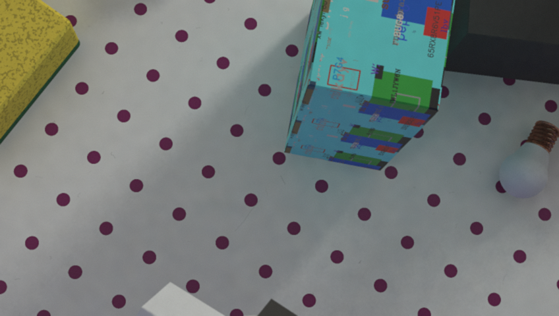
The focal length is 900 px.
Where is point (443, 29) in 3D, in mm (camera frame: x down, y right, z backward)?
(-61, 78, -426)

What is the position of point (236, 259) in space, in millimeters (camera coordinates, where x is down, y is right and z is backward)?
(63, -27, -555)

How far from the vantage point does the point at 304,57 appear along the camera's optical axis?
0.521 meters

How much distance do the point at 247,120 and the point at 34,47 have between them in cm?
13.8

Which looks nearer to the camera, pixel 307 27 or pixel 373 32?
pixel 373 32

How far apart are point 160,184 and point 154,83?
6.5 centimetres

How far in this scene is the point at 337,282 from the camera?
55.6 centimetres

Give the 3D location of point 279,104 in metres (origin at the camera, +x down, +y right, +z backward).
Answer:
(-0.034, 0.000, -0.576)

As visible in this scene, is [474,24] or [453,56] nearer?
[474,24]

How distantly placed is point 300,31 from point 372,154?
4.19 inches

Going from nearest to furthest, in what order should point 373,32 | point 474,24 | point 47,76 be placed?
point 373,32, point 474,24, point 47,76

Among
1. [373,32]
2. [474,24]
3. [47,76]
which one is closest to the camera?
[373,32]

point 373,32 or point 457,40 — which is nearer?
point 373,32

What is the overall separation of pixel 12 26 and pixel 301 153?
7.48 inches

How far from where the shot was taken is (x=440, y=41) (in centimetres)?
42.4

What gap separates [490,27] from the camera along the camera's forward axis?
51.8 centimetres

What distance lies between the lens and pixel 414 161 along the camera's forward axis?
574 mm

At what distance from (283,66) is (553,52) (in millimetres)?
167

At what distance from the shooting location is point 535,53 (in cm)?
53.6

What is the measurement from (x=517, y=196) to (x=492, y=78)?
8.2 cm

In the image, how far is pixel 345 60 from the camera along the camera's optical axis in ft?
1.376

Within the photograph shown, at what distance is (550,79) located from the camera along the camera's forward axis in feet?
1.910

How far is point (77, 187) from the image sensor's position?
0.557 metres
